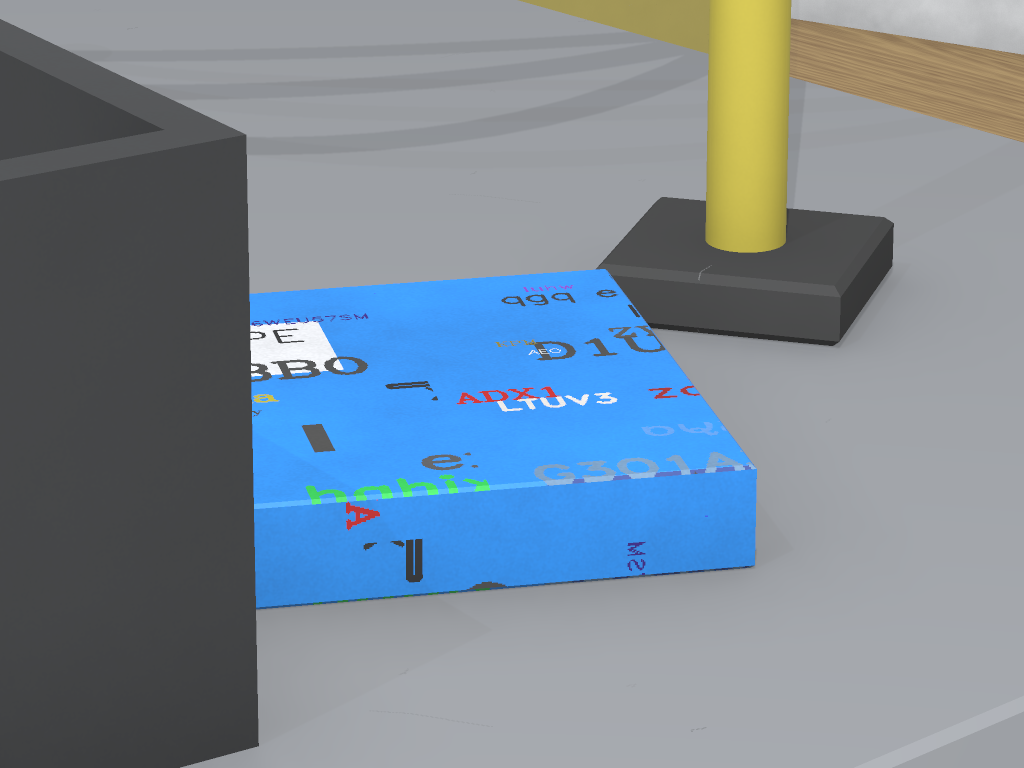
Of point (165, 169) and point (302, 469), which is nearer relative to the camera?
point (165, 169)

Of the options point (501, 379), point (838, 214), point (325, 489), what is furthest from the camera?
point (838, 214)

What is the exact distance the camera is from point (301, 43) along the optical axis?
4.263ft

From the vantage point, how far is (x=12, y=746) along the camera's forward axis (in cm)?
81.1

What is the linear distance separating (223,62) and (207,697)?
0.473m

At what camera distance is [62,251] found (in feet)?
2.581

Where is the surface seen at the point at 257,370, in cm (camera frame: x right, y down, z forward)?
(-5.5, -0.3, 97.0)

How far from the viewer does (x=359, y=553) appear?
90.4 centimetres

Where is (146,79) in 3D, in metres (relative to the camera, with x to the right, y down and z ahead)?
(-0.103, -0.086, 1.264)

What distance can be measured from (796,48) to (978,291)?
10.601ft

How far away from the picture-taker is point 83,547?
80.7cm

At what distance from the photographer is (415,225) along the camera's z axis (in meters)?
1.140

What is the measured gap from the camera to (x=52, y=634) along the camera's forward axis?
80.9 centimetres

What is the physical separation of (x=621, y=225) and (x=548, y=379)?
18.0 cm

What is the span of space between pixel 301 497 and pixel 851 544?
12.0 centimetres

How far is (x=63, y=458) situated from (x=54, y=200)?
0.158ft

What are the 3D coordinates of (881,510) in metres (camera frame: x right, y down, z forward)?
(0.079, 0.027, 0.956)

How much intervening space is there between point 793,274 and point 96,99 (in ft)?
0.899

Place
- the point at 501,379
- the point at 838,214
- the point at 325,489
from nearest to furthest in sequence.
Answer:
the point at 325,489 < the point at 501,379 < the point at 838,214

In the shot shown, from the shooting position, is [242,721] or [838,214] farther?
[838,214]

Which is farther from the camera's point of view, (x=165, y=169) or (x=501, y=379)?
(x=501, y=379)

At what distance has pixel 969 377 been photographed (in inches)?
40.69

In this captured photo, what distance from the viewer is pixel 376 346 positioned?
985 millimetres
